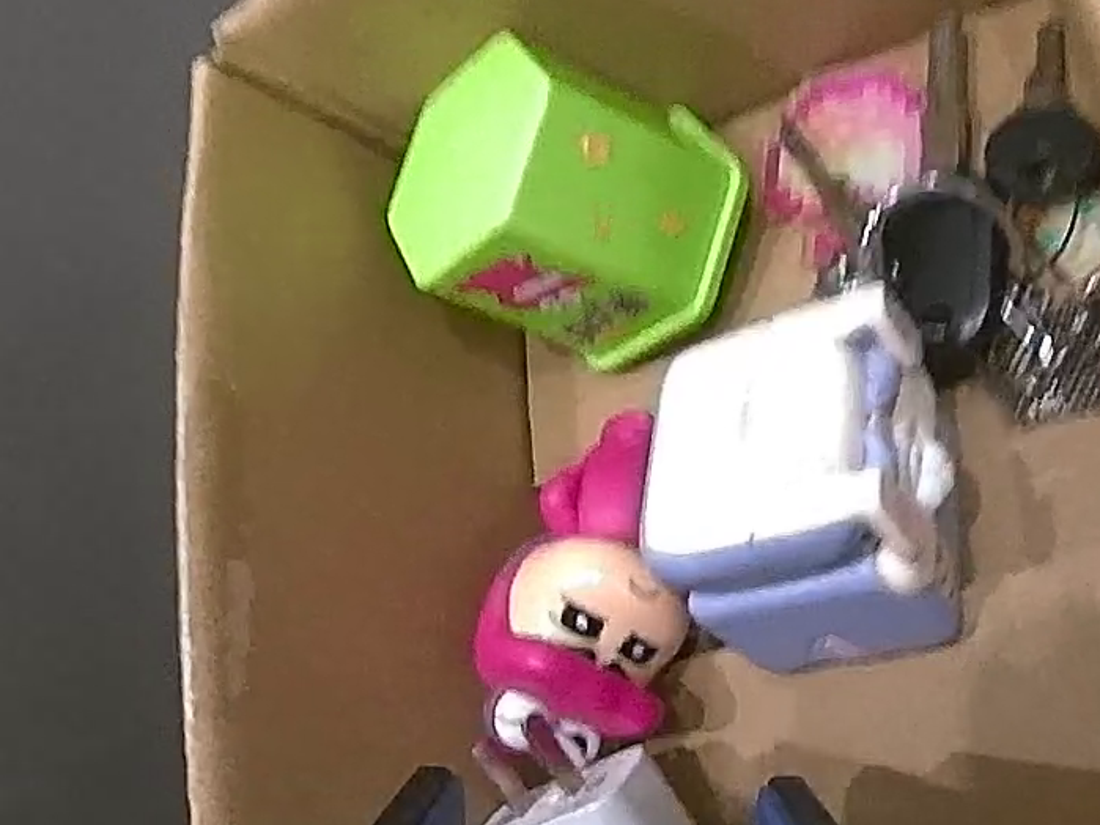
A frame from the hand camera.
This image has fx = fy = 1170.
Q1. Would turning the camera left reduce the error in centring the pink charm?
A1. no

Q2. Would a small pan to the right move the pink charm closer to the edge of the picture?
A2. no

